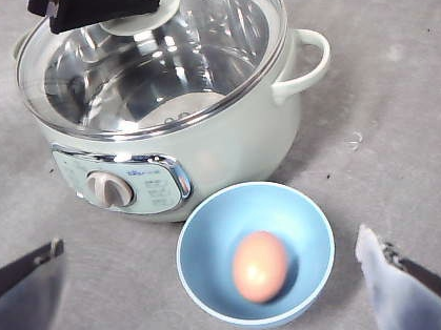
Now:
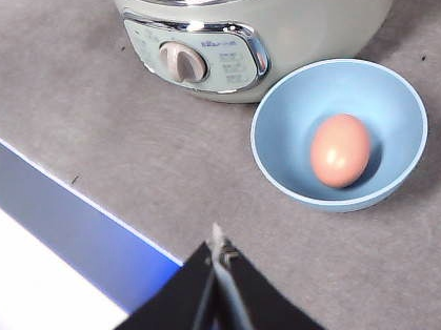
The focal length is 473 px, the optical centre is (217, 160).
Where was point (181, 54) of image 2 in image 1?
[108, 182]
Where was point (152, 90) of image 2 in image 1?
[80, 212]
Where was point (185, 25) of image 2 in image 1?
[112, 157]
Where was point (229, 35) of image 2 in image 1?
[154, 165]
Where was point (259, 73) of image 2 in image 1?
[183, 196]
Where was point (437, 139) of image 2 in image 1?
[346, 250]
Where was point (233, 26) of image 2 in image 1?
[156, 157]
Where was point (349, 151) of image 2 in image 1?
[269, 267]
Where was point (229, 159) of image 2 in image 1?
[158, 278]
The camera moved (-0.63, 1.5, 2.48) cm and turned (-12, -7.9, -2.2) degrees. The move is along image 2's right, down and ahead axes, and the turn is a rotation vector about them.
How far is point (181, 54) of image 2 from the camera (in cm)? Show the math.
Same point in image 1: (108, 182)
Lens distortion: small
Without the rotation = (108, 182) rotated by (12, 7.9, 2.2) degrees = (175, 80)
Parallax in y = 80 - 54 = 26 px
Pixels from centre = 80 - 160 = -80 px
Depth = (focal length * move down - pixels from centre * move ahead) / parallax = (473 * 1.5 - (-80) * 2.48) / 26 = (709.5 - (-198.4)) / 26 = 907.9 / 26 = 34.9 cm
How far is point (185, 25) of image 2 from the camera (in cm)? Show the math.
Same point in image 1: (112, 157)
Lens distortion: small
Without the rotation = (112, 157) rotated by (12, 7.9, 2.2) degrees = (179, 54)
Parallax in y = 54 - 25 = 29 px
Pixels from centre = 54 - 160 = -106 px
Depth = (focal length * move down - pixels from centre * move ahead) / parallax = (473 * 1.5 - (-106) * 2.48) / 29 = (709.5 - (-262.88)) / 29 = 972.38 / 29 = 33.5 cm
